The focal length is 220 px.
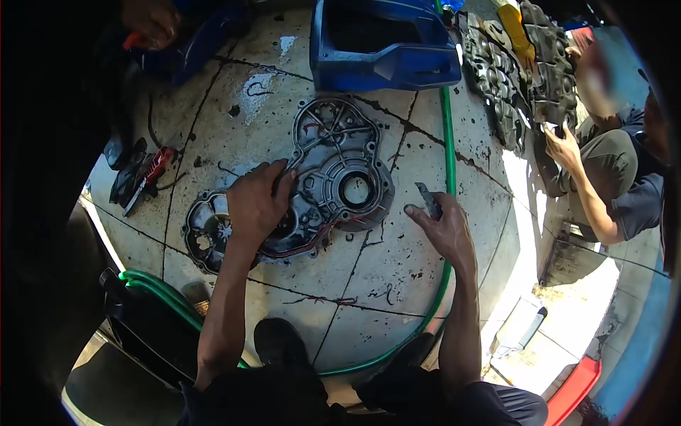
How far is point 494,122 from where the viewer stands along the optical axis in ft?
1.353

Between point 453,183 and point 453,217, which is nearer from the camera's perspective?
point 453,217

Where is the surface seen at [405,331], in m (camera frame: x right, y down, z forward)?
(0.159, 0.285, 0.501)

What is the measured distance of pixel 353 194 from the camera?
0.404 m

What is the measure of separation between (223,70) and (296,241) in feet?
1.213

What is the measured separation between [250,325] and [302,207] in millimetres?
285

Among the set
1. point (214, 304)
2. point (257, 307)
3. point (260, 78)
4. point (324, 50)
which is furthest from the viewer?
point (257, 307)

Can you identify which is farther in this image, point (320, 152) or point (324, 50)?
point (320, 152)

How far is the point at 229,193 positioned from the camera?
295 millimetres

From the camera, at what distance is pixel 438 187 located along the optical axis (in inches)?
17.33

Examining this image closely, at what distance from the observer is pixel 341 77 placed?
28.7 centimetres

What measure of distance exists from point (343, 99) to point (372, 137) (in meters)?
0.088

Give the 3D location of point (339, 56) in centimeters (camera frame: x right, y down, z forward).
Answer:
(-0.7, -23.9, 25.0)

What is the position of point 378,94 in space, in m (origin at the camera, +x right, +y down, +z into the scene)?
(0.066, -0.251, 0.375)

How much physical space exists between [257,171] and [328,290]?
0.886ft

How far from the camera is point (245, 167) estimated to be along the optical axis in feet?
1.150

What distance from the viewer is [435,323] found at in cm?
49.0

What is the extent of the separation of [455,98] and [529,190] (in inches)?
15.80

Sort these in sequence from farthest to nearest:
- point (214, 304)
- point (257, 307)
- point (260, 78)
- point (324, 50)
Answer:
point (257, 307) → point (260, 78) → point (214, 304) → point (324, 50)

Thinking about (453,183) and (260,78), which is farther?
(453,183)

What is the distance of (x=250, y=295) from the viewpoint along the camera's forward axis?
15.46 inches

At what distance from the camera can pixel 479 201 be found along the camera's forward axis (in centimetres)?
47.4

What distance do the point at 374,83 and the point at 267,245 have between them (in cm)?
32.9
